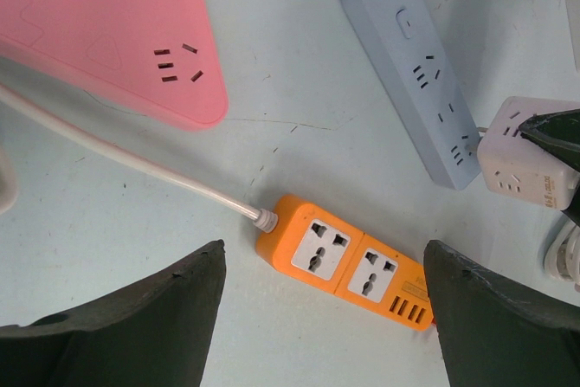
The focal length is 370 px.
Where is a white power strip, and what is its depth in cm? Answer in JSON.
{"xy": [390, 16], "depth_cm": 24.6}
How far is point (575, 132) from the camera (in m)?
0.22
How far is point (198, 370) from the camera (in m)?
0.12
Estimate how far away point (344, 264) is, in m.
0.26
